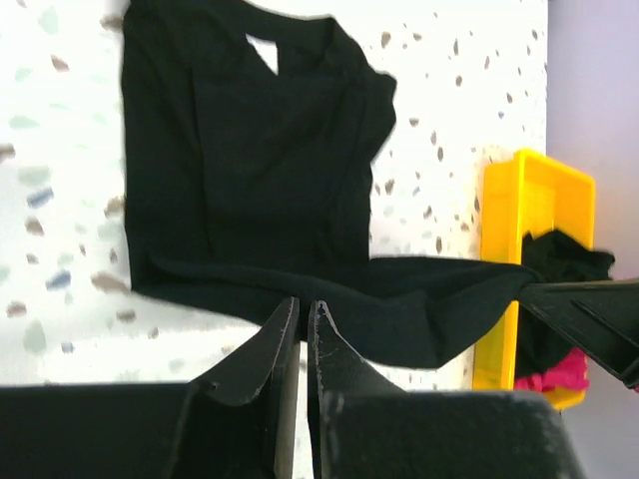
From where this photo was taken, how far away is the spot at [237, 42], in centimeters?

33.6 centimeters

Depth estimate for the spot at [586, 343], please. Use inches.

10.2 inches

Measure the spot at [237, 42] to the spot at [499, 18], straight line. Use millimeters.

458 millimeters

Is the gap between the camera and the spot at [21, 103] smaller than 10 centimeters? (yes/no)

no

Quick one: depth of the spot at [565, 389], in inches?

24.5 inches

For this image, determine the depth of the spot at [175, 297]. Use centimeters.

28.9 centimeters

